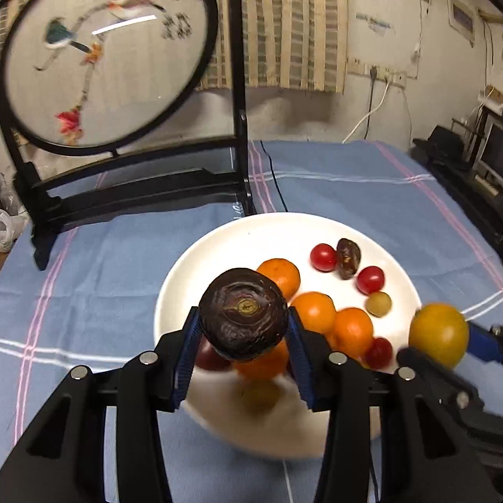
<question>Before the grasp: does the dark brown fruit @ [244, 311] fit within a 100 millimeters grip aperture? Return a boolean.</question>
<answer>True</answer>
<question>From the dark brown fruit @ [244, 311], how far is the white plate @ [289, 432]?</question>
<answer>Best guess: 119 millimeters.</answer>
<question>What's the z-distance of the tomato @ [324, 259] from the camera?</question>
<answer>Around 245 millimeters.</answer>
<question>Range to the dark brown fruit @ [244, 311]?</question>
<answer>The dark brown fruit @ [244, 311] sits about 106 millimeters away.</answer>
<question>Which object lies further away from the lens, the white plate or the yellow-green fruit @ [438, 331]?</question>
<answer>The white plate is the farther one.</answer>
